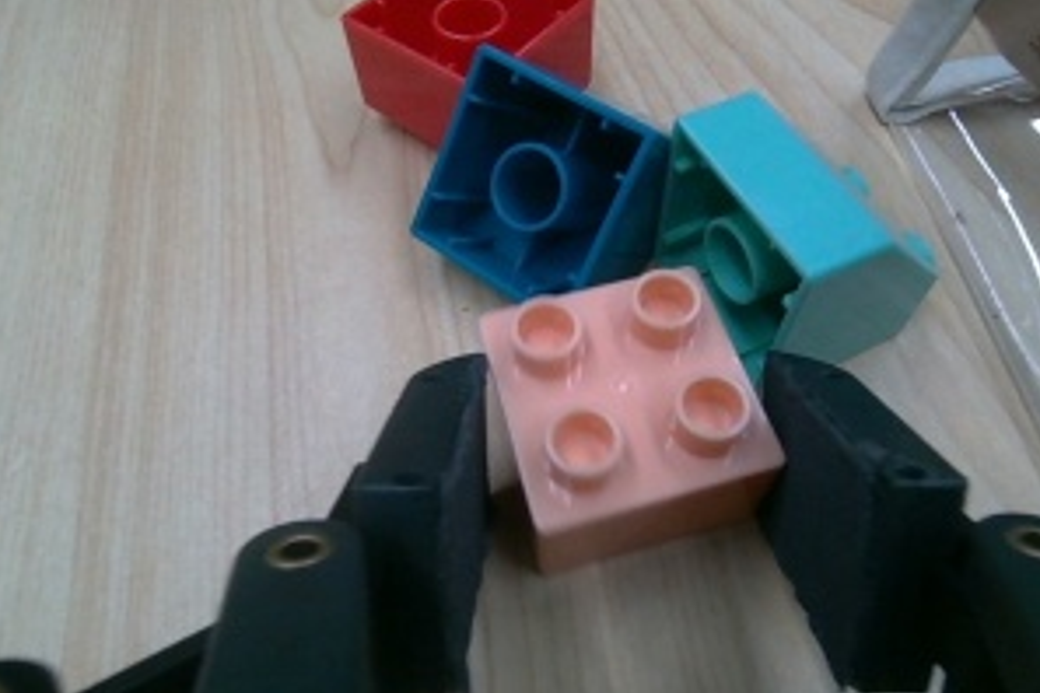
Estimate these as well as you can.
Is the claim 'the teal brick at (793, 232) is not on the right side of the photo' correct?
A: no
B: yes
A
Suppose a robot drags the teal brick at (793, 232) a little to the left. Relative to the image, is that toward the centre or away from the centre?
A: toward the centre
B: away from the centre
A
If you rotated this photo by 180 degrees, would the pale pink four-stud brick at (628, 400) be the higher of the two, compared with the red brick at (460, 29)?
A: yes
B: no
A
